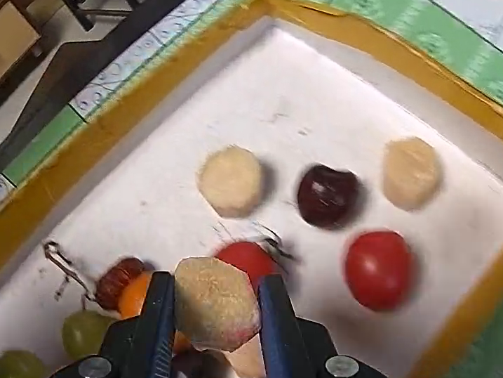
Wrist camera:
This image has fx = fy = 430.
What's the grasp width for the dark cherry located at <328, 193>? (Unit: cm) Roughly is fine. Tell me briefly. roughly 3cm
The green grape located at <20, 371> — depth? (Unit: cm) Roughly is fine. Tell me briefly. The camera is 17cm from the green grape located at <20, 371>.
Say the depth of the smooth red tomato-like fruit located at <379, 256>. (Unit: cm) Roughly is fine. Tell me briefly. Around 16cm.
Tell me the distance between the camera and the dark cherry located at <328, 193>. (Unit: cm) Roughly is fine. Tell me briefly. Depth: 18cm.
